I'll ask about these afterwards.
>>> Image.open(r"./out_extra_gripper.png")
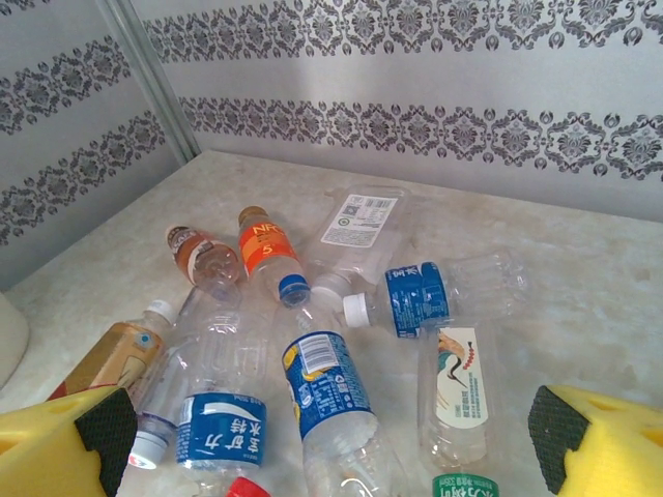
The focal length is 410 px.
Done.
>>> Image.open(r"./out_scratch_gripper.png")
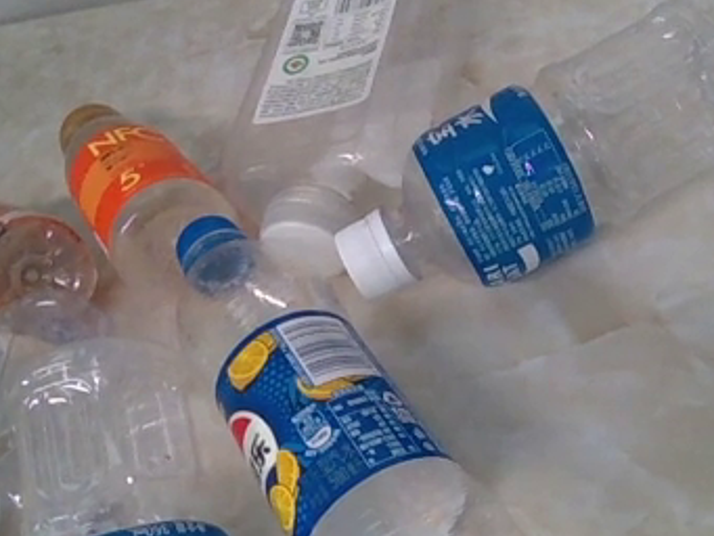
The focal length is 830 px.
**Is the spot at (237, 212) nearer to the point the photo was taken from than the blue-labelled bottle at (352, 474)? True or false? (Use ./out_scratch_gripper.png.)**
false

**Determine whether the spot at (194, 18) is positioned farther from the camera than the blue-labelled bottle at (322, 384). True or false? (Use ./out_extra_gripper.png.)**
true

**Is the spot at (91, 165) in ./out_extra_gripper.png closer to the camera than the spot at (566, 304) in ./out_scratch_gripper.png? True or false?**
false

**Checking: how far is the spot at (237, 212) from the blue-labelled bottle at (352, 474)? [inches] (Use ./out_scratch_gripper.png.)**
~6.5 inches

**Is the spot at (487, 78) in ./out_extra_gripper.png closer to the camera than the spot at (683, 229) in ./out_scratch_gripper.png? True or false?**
false

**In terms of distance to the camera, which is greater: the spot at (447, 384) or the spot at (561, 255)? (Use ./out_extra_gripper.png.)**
the spot at (561, 255)

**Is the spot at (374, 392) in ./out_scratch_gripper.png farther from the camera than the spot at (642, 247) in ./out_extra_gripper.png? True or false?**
false

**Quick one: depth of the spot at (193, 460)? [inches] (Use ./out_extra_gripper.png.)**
~11.2 inches

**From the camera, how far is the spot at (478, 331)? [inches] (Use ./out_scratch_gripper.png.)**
~12.5 inches

